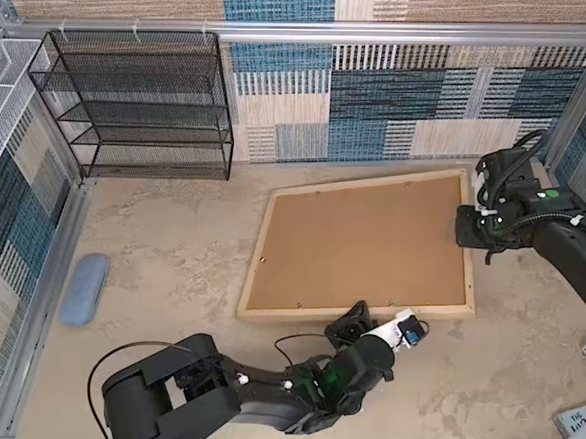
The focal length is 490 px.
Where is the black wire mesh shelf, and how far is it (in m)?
(131, 103), 1.121 m
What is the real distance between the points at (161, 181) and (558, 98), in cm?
96.1
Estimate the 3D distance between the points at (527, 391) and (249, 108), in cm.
81.1
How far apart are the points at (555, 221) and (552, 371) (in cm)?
45.1
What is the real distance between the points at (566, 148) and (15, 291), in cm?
129.2
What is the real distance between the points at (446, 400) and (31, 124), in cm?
101.1
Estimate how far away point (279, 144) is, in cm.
123.7
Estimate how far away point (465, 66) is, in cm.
107.9
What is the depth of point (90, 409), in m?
0.491
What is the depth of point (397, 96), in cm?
113.7
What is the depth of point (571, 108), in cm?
112.3
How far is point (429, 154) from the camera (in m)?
1.275
